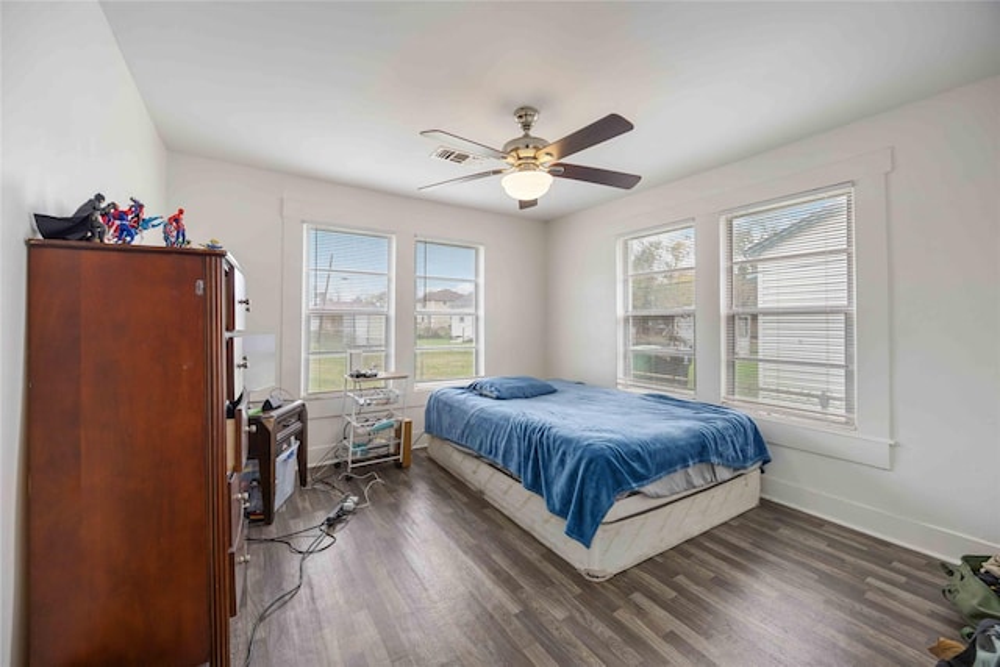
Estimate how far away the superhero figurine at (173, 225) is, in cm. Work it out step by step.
Endpoints: (177, 209), (182, 247)
True size ≈ 15.7 cm
Size in pixels = √((182 - 177)² + (247 - 209)²) = 38 px
Focal length ≈ 390 px
Depth = focal length × true size / size in pixels = 390 × 15.7 / 38 = 161.1 cm
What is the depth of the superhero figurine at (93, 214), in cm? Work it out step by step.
Endpoints: (79, 206), (104, 241)
True size ≈ 15.1 cm
Size in pixels = √((104 - 79)² + (241 - 206)²) = 43 px
Depth = focal length × true size / size in pixels = 390 × 15.1 / 43 = 137.0 cm
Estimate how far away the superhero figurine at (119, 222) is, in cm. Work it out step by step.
Endpoints: (115, 202), (115, 243)
True size ≈ 15.5 cm
Size in pixels = 243 - 202 = 41 px
Depth = focal length × true size / size in pixels = 390 × 15.5 / 41 = 147.4 cm
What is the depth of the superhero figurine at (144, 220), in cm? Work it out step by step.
Endpoints: (129, 199), (164, 222)
True size ≈ 16.7 cm
Size in pixels = √((164 - 129)² + (222 - 199)²) = 42 px
Depth = focal length × true size / size in pixels = 390 × 16.7 / 42 = 155.1 cm
